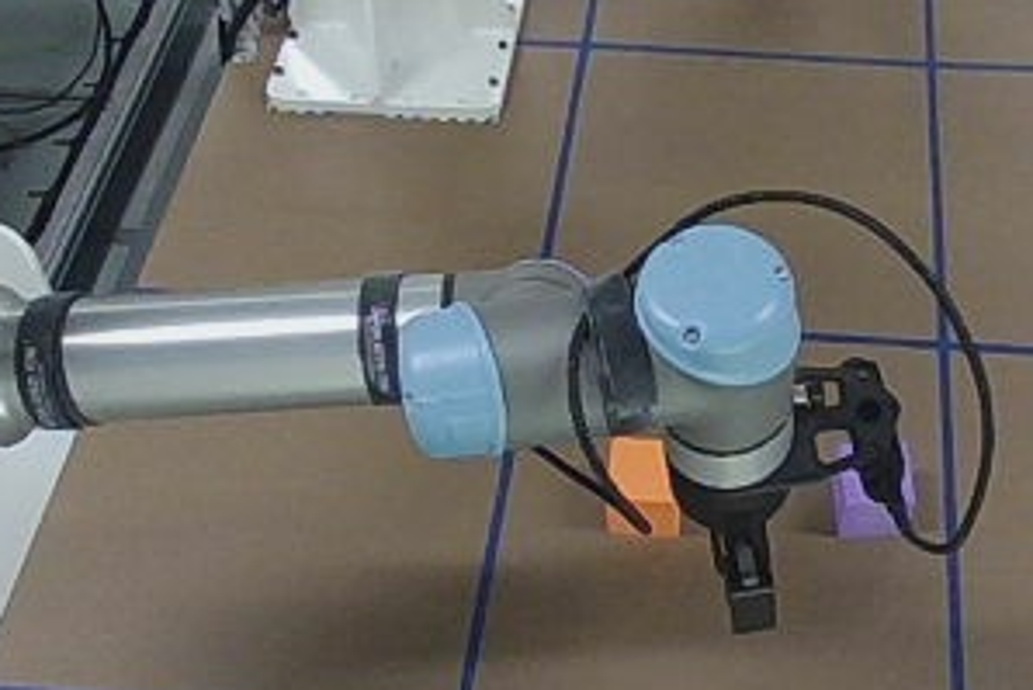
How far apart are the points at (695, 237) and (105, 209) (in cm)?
211.0
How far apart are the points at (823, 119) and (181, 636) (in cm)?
82.4
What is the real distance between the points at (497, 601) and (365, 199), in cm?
48.8
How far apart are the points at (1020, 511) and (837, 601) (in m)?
0.186
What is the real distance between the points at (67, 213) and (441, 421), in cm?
197.0
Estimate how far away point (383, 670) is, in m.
1.042
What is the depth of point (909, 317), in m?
1.252
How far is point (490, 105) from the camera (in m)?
1.404
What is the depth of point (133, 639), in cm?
105.7
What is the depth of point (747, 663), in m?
1.046
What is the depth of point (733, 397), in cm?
62.3
